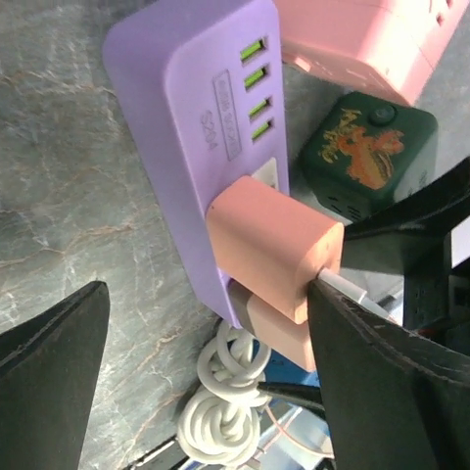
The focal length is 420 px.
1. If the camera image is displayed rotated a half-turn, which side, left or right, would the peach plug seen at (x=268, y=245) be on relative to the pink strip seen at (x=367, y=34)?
right
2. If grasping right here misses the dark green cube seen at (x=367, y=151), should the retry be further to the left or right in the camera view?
right
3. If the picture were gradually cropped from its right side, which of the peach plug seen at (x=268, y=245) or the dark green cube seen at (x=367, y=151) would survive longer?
the peach plug
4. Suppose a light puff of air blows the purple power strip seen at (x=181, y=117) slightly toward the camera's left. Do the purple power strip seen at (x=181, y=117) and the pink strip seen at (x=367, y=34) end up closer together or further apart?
further apart
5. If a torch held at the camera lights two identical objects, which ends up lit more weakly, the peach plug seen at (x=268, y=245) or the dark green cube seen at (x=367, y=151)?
the dark green cube
